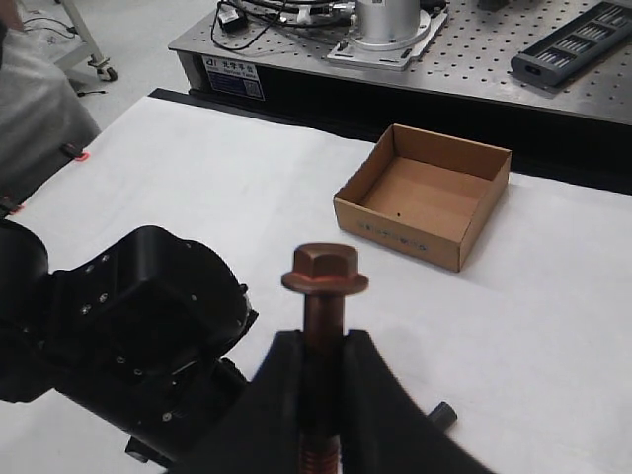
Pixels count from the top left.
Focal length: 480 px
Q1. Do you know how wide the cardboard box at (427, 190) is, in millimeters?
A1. 155 mm.

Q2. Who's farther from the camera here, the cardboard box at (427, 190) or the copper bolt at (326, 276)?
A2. The cardboard box.

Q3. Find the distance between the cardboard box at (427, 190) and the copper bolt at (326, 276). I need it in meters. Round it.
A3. 0.50 m.

